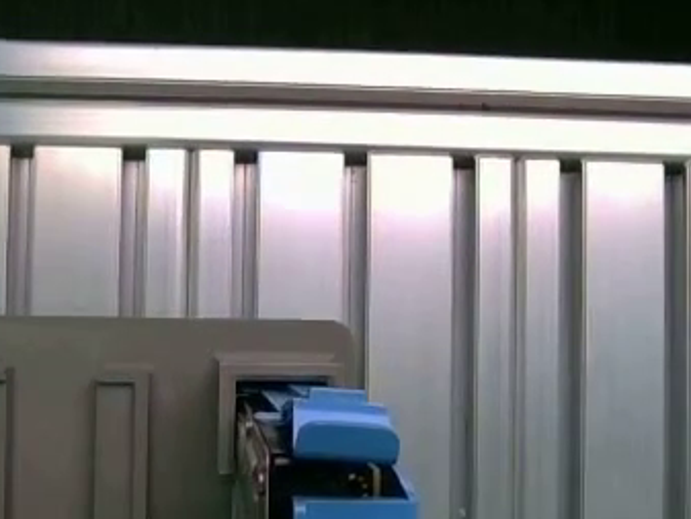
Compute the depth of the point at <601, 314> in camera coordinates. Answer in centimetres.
30.4 centimetres

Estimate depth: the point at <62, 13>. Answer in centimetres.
103.9 centimetres

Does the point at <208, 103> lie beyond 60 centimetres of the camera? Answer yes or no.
No

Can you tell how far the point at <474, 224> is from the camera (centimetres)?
30.2 centimetres

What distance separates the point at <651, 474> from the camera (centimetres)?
30.1 centimetres

